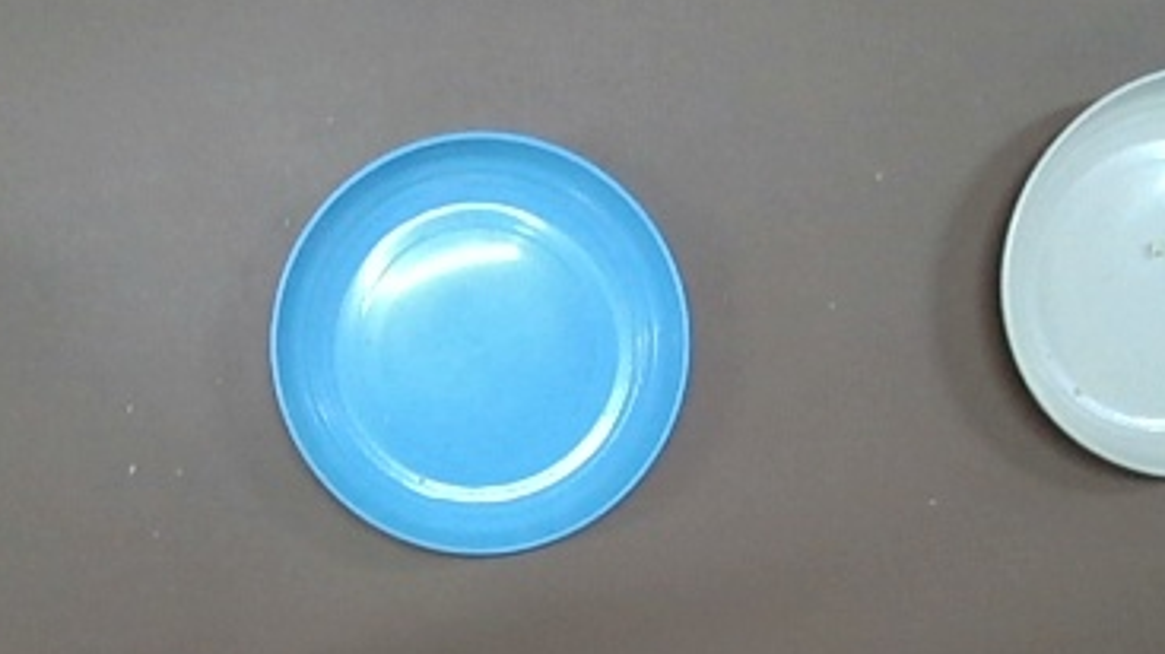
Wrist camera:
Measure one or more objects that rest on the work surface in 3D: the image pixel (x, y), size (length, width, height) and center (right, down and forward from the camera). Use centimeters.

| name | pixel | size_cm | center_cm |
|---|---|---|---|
| blue plate | [480, 341] | [19.5, 19.3, 1.9] | [-5.0, 1.0, 60.1] |

